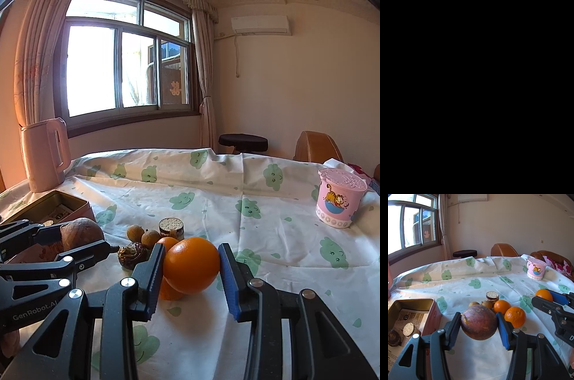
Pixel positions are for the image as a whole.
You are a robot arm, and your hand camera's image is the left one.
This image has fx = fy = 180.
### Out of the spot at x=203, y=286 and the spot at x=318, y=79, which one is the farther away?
the spot at x=318, y=79

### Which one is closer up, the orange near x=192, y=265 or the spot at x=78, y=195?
the orange near x=192, y=265

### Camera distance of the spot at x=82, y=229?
13.7 cm

